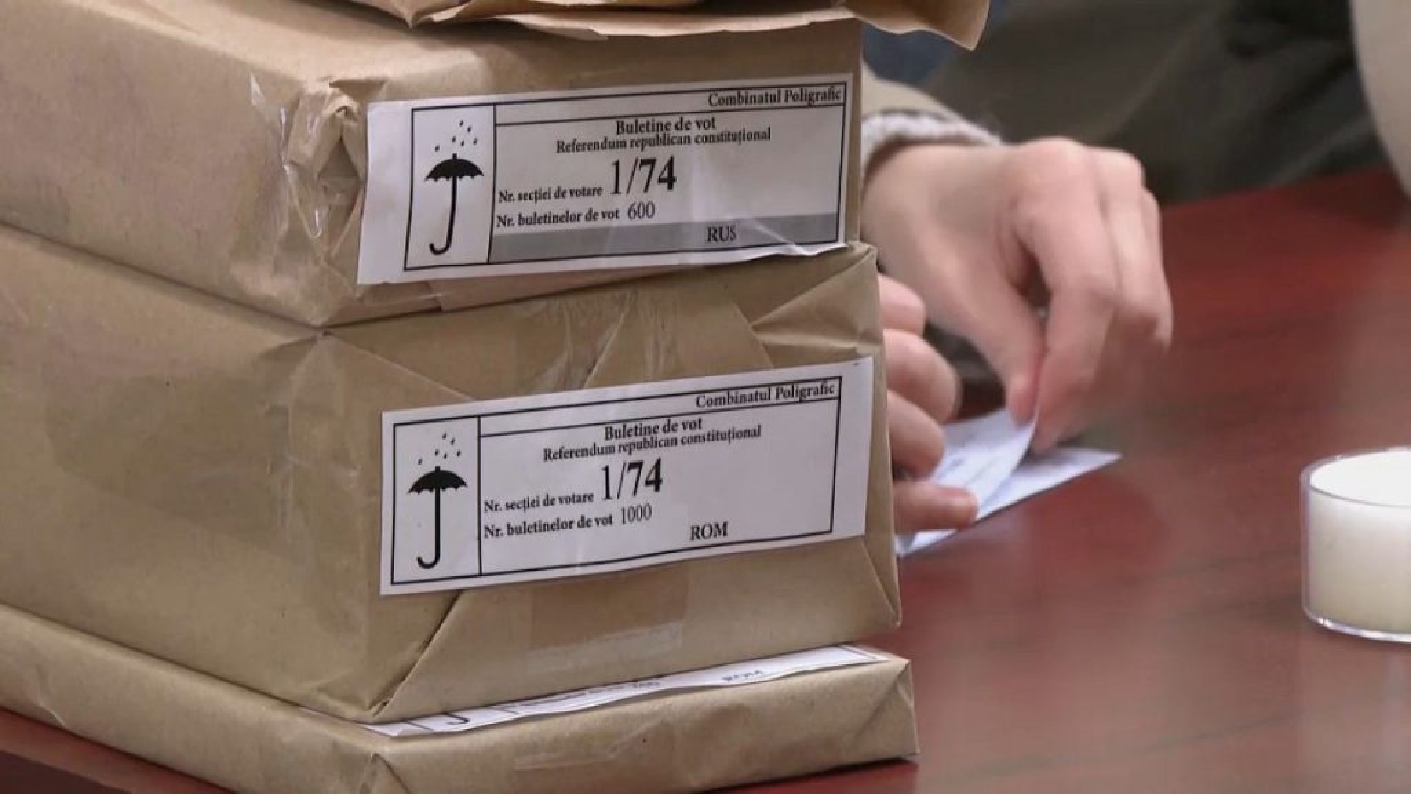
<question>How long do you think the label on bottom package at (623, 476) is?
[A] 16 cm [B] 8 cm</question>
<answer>A</answer>
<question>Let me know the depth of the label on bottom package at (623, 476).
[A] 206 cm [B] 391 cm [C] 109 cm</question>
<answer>C</answer>
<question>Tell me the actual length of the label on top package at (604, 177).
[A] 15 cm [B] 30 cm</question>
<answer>A</answer>
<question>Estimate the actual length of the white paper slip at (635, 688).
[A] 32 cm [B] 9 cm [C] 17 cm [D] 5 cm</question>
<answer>C</answer>
